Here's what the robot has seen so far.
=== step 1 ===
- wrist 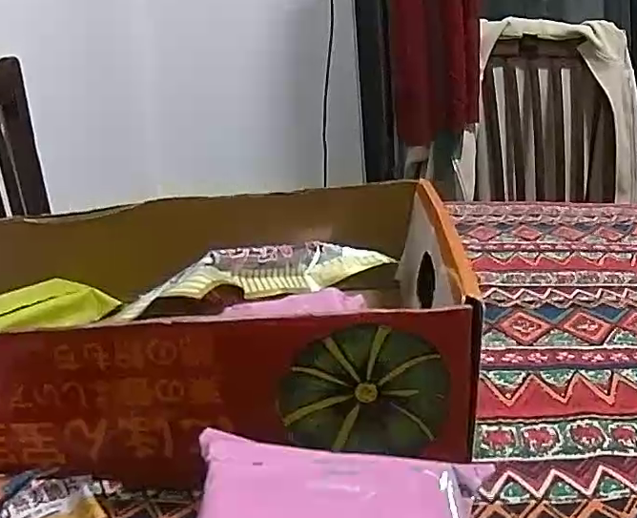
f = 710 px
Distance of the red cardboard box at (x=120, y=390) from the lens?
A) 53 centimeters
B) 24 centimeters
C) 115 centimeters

B

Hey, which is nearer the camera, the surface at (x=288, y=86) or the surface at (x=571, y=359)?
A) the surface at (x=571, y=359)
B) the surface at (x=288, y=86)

A

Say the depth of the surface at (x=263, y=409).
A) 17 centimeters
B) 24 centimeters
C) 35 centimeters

B

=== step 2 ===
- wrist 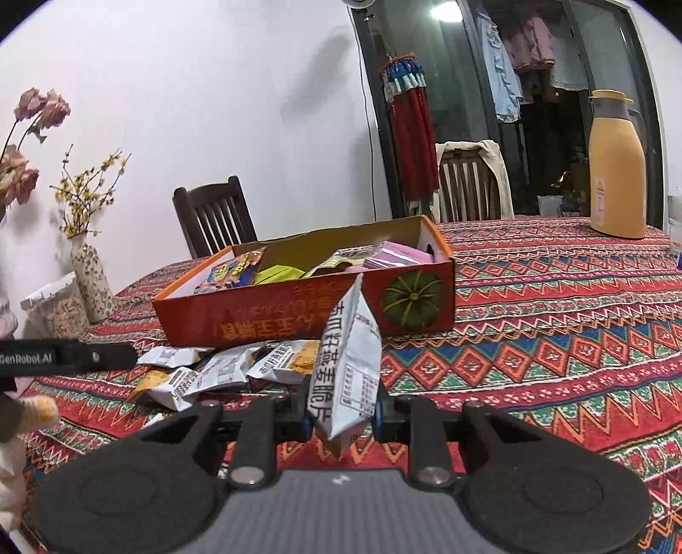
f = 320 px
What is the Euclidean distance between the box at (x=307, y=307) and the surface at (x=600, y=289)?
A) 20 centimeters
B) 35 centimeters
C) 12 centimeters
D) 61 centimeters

B

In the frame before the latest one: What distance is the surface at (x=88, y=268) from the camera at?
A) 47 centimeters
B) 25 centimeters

A

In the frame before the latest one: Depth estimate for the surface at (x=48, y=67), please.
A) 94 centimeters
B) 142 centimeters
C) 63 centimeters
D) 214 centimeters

B

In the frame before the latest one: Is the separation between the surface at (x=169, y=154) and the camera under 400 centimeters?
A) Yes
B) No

A

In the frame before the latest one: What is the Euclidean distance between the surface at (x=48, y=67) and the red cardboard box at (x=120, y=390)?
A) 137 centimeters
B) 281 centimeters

A

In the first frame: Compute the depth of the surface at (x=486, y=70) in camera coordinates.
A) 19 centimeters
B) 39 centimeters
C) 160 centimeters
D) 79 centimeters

C

